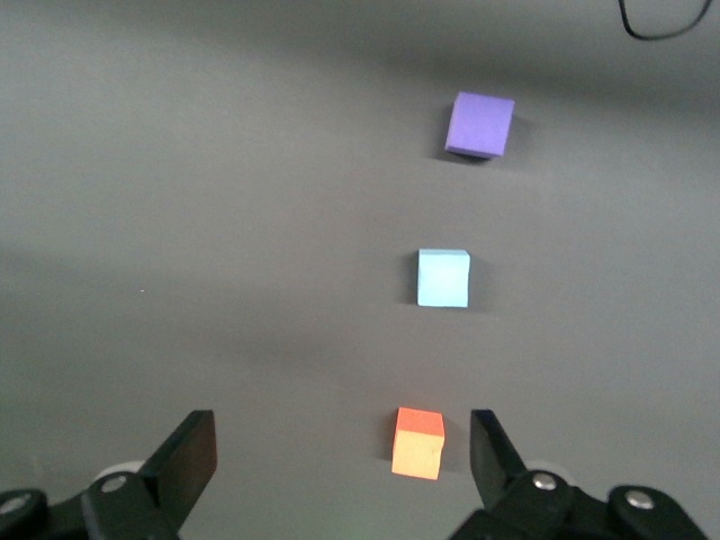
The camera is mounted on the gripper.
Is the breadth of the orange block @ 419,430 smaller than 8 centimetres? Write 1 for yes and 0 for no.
1
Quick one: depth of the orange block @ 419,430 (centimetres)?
approximately 56.2 centimetres
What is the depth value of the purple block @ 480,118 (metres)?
approximately 0.487 metres
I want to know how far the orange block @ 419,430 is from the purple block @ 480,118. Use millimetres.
approximately 389 millimetres
